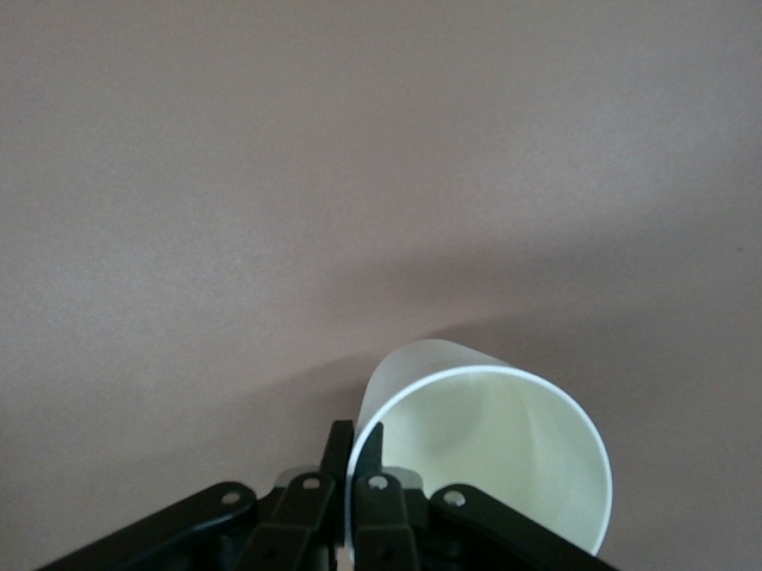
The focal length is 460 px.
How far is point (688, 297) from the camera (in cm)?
26.3
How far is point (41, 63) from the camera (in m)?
0.24
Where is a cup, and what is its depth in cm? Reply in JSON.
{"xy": [495, 458], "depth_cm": 19.3}
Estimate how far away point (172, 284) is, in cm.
24.4
